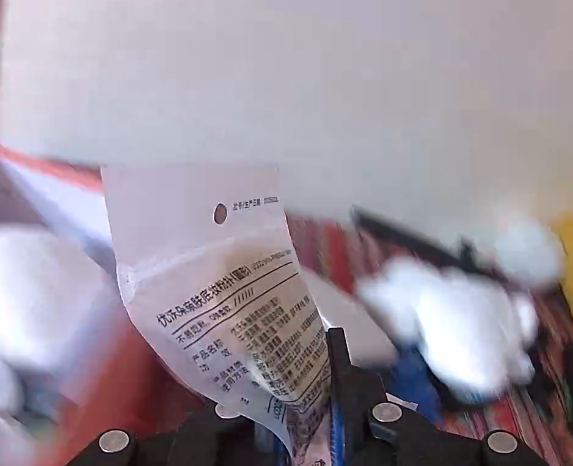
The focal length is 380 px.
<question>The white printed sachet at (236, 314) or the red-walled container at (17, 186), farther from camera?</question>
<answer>The red-walled container.</answer>
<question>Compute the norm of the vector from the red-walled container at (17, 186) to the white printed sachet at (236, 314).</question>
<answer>15.7 inches.</answer>
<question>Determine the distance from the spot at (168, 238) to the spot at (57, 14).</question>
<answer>27.8 inches.</answer>
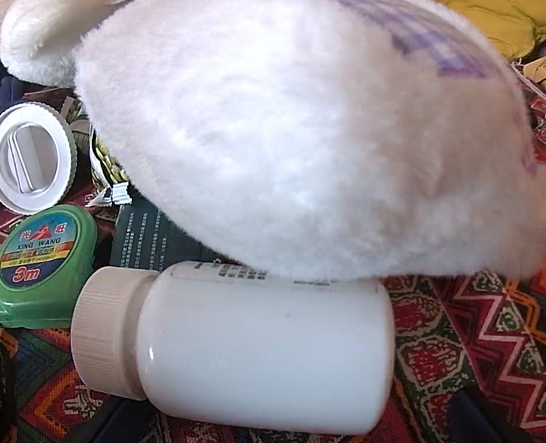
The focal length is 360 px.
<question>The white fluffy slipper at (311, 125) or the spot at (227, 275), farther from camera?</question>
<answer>The spot at (227, 275).</answer>
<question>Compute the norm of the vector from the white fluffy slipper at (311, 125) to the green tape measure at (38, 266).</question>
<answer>4.6 inches.</answer>
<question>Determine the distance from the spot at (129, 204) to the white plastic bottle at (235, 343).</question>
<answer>3.5 inches.</answer>
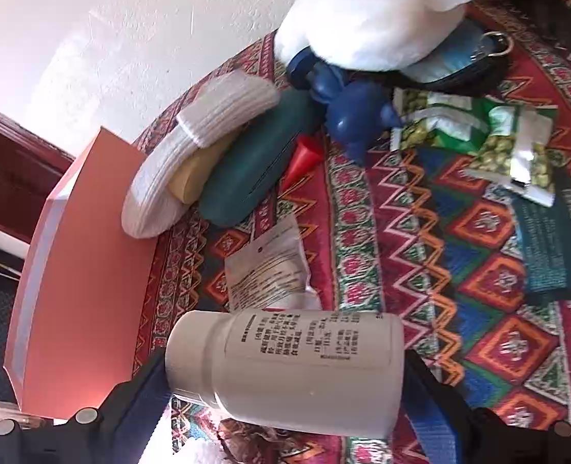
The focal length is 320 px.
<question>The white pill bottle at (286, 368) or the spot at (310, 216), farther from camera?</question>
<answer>The spot at (310, 216).</answer>
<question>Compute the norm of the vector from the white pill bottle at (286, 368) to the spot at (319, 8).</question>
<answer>8.8 inches.</answer>
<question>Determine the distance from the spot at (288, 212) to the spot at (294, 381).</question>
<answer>7.3 inches.</answer>
